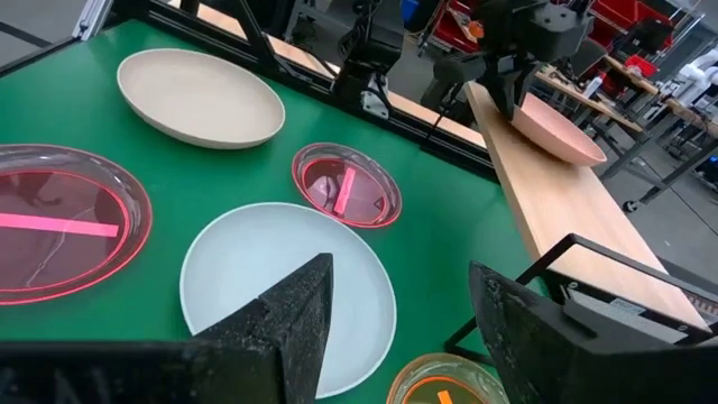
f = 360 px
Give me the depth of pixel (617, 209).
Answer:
It's 452 mm away.
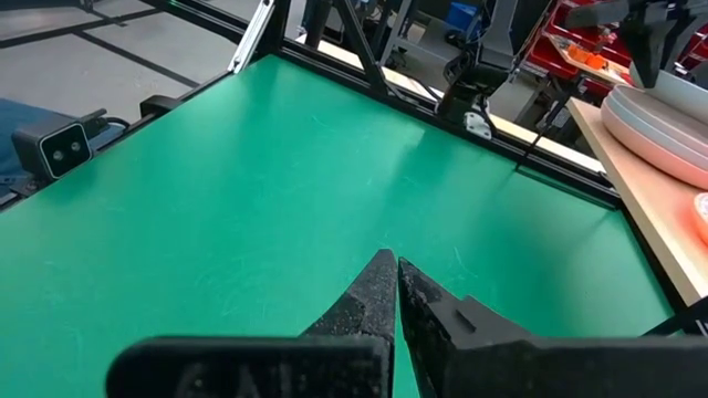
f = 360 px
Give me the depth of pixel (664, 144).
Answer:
It's 399 mm away.
